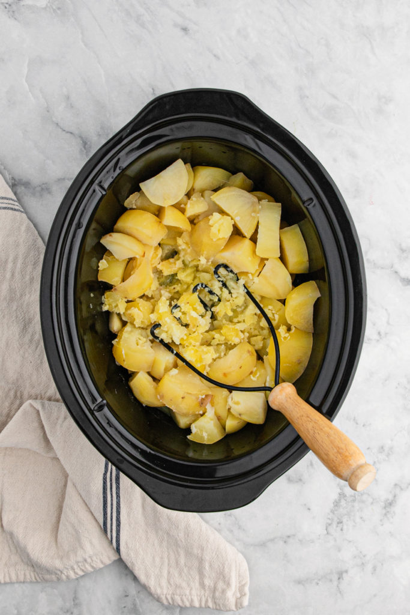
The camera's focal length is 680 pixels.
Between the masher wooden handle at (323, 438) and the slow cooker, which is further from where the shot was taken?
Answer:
the slow cooker
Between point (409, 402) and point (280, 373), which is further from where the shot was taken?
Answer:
point (409, 402)
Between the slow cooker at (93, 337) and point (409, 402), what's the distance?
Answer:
0.381 m
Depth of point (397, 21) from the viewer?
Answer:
0.793 m
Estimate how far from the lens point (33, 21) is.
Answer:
0.770 m
